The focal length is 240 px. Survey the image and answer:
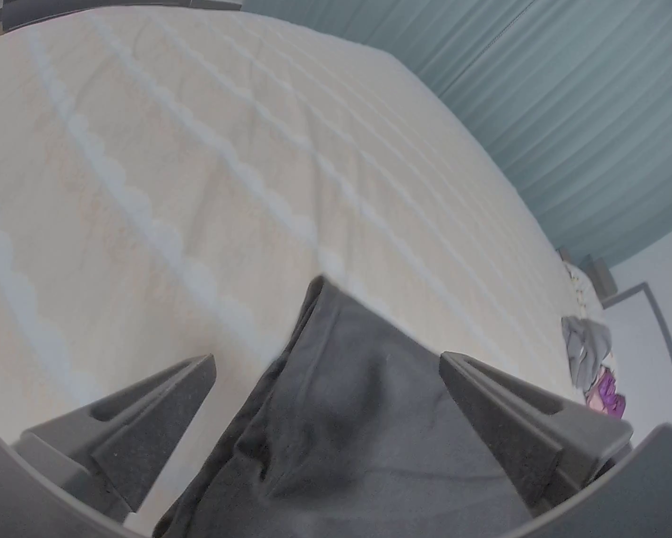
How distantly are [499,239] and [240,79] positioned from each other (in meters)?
0.521

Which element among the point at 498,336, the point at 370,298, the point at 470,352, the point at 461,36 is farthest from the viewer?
the point at 461,36

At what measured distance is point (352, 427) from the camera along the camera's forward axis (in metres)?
0.129

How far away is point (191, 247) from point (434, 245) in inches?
9.61

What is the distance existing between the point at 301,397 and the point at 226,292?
6.9 centimetres

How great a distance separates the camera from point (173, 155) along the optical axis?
0.440 feet

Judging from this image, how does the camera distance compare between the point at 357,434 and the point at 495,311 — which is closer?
the point at 357,434

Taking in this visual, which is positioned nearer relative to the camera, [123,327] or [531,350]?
[123,327]

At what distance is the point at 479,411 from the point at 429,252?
209mm

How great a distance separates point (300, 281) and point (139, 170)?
125mm

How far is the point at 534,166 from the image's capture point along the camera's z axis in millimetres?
1155

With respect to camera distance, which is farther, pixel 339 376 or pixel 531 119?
pixel 531 119

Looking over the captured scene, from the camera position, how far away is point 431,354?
0.191 metres

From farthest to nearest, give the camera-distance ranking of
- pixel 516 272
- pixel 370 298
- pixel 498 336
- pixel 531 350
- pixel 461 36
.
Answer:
1. pixel 461 36
2. pixel 516 272
3. pixel 531 350
4. pixel 498 336
5. pixel 370 298

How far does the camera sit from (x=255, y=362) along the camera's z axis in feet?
0.403

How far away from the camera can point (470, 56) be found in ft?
3.074

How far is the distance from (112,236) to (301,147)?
170 mm

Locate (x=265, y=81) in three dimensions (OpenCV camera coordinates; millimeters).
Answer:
(-82, -215, 227)

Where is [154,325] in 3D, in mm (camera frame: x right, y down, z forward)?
(-86, 29, 100)

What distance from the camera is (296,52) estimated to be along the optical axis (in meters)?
0.314

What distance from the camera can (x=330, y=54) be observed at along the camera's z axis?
404 mm

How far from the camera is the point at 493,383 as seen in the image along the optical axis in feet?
0.226

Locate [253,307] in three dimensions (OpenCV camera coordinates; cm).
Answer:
(-4.6, 2.2, 13.3)
